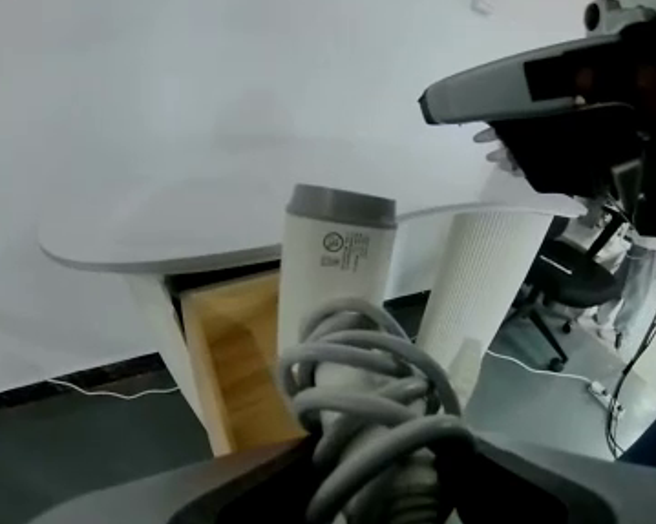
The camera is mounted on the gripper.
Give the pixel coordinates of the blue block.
blue block not visible
